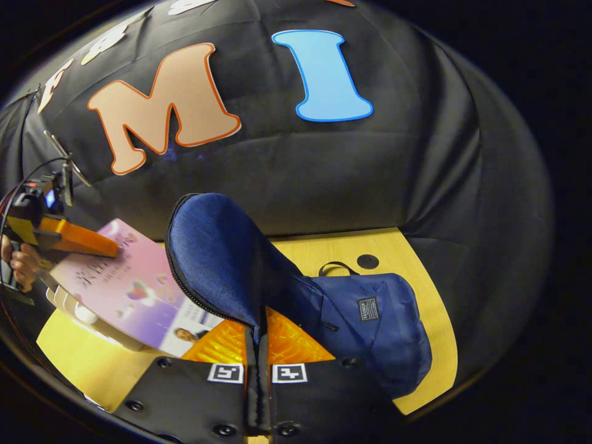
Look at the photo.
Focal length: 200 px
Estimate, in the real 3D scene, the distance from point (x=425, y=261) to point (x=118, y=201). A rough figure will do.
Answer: 1.02 meters.
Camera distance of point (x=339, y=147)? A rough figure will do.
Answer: 0.39 meters.
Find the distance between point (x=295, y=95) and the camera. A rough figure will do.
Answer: 0.31 meters.
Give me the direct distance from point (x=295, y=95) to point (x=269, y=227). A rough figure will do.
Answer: 0.37 meters.
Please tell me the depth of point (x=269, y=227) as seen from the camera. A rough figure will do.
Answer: 0.52 meters.
